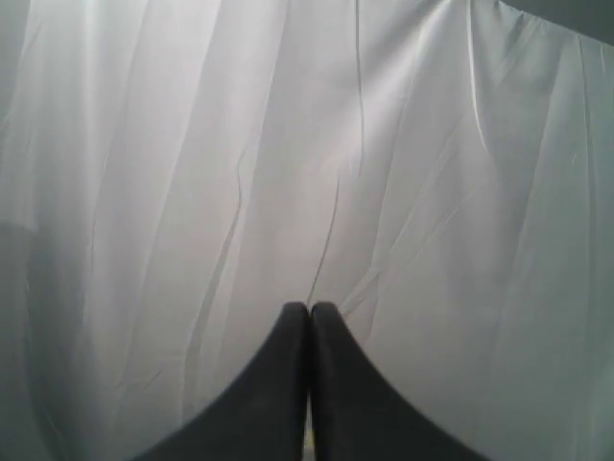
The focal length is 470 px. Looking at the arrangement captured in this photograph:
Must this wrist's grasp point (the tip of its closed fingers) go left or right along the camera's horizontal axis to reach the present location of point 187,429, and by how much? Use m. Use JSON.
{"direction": "left", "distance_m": 0.018}

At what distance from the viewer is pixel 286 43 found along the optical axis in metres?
0.831

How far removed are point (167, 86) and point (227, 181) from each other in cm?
18.7

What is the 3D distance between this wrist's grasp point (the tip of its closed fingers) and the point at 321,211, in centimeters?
72.5

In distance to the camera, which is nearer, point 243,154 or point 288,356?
point 288,356

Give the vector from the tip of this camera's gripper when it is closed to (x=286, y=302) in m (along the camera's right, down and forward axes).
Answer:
(-0.037, 0.133, 0.717)

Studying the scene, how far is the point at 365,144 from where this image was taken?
861 millimetres

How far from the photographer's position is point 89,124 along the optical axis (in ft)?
2.580

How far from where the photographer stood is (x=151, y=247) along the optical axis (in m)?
0.808

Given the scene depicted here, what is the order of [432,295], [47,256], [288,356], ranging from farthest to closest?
[432,295]
[47,256]
[288,356]

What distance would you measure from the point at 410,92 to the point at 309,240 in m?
0.334

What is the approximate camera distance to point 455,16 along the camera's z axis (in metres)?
0.885

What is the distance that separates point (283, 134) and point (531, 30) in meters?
0.535

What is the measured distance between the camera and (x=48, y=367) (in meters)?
0.839

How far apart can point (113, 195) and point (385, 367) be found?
1.866 feet

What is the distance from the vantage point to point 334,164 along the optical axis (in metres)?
0.848

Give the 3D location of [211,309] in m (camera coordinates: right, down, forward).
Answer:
(-0.164, 0.174, 0.820)

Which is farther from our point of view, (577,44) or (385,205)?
(577,44)

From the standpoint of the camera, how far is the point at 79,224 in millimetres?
800

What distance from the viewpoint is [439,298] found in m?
0.890

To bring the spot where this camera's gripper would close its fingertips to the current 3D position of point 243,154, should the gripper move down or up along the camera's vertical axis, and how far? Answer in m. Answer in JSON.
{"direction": "up", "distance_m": 0.127}

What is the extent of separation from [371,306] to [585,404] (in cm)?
48.4

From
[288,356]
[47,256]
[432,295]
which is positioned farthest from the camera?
[432,295]

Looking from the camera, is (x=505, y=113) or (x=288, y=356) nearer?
(x=288, y=356)

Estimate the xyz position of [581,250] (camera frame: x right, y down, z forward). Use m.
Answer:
(0.541, 0.081, 0.936)

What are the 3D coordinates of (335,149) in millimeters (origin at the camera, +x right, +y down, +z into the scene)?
(53, -107, 849)

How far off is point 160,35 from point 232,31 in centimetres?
12.0
